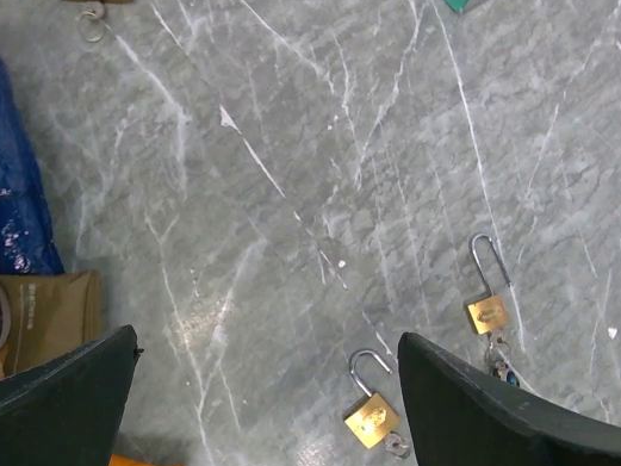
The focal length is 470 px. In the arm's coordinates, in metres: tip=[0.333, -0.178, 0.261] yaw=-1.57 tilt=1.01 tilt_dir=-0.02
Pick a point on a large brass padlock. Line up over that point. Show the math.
Large brass padlock: at (372, 420)
Spot straight below the gripper: (270, 342)
Error right in the image ≈ 0.085 m
Error up in the image ≈ -0.062 m
Image right, in the arm's axes = (cos(yaw), sin(yaw)) = (cos(-1.57), sin(-1.57)) = (0.001, -1.000)
Image up, in the arm's axes = (-sin(yaw), cos(yaw)) = (1.000, 0.001)
Move = error right × image right + error up × image up = 0.085 × (0.001, -1.000) + (-0.062) × (1.000, 0.001) = (-0.062, -0.085) m
Goal = tip + move = (0.333, -0.178) + (-0.062, -0.085) = (0.271, -0.263) m
Distance to move = √((-0.062)² + (-0.085)²) = 0.105 m
Lined up before the move (within 0.02 m)? 0.105 ≥ 0.02, so no
